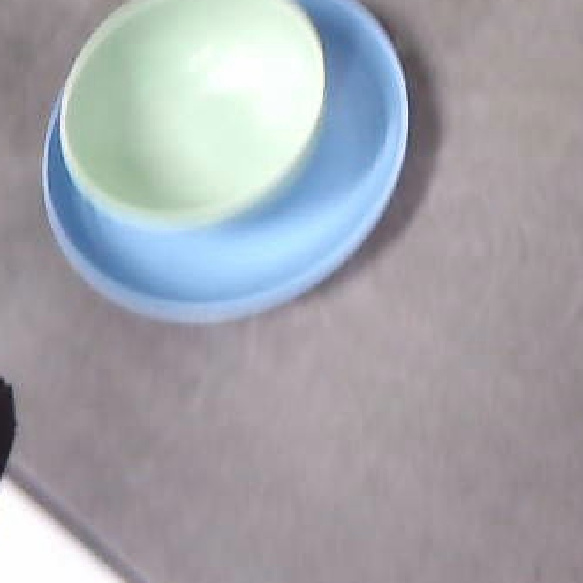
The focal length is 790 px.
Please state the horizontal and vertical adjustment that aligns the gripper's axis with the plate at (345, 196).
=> 0.020 m right, then 0.066 m down
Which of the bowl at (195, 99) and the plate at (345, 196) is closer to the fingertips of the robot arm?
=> The plate
